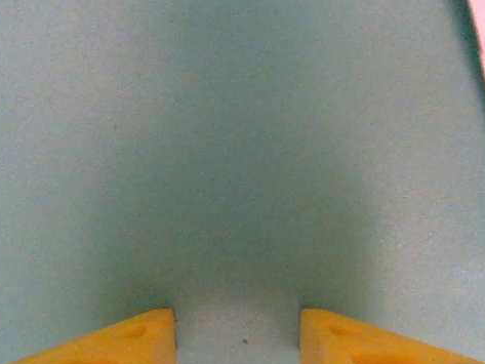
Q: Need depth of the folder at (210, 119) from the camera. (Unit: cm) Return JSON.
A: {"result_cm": 7.9}
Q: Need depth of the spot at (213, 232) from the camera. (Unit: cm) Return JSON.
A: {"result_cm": 8.6}
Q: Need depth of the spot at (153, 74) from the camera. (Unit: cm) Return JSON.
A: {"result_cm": 7.6}
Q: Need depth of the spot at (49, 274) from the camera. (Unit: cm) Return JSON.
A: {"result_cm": 8.9}
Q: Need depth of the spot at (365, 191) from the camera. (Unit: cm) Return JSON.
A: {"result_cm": 8.4}
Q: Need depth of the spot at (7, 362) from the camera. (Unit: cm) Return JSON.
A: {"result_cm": 9.7}
